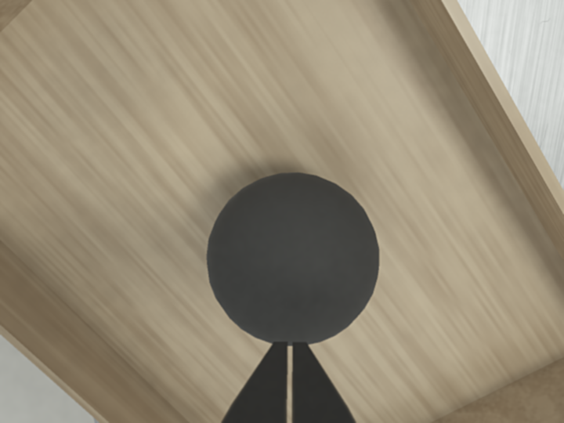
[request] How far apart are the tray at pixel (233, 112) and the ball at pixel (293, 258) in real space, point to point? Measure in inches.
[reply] 3.0 in
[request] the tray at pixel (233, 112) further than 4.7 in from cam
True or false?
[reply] true
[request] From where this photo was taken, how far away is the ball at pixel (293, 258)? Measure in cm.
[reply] 13.5 cm
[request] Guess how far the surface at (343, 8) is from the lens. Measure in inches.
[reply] 6.5 in
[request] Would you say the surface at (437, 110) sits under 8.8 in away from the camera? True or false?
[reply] true
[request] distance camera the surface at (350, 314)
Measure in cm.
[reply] 14.7 cm
